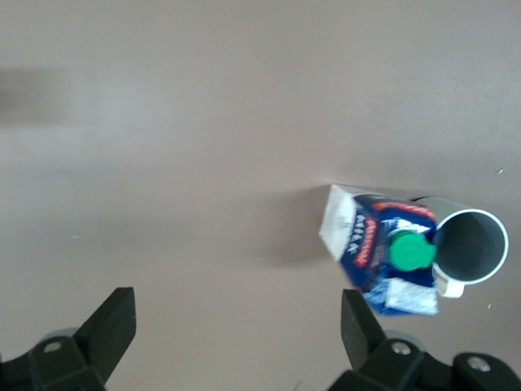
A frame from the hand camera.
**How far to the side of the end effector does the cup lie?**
Right by 26.7 cm

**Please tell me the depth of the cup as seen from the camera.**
About 42.4 cm

